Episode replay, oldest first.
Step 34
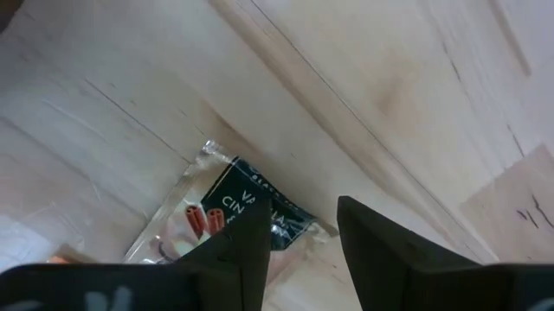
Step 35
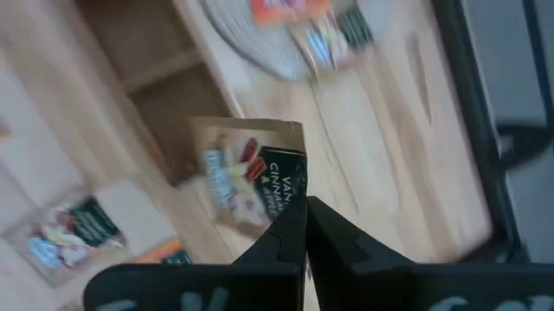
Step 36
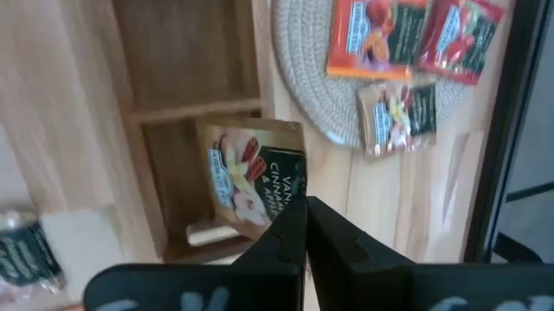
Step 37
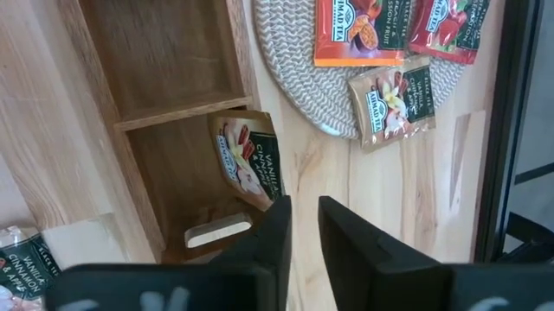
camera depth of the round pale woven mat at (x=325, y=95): 21 cm
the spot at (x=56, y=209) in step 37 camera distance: 18 cm
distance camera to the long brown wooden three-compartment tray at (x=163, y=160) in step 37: 19 cm
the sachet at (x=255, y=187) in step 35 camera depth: 12 cm
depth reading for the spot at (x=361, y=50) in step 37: 21 cm
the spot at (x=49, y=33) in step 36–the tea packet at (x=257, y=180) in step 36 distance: 15 cm
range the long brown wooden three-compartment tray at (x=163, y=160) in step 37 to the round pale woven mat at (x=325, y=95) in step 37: 12 cm
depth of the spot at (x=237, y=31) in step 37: 15 cm
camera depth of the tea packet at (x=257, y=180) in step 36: 13 cm
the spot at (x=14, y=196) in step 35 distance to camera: 24 cm
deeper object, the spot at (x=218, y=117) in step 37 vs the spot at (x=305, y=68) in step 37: The spot at (x=305, y=68) in step 37
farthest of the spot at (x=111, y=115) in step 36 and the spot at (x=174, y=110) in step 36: The spot at (x=111, y=115) in step 36
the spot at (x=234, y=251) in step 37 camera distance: 6 cm
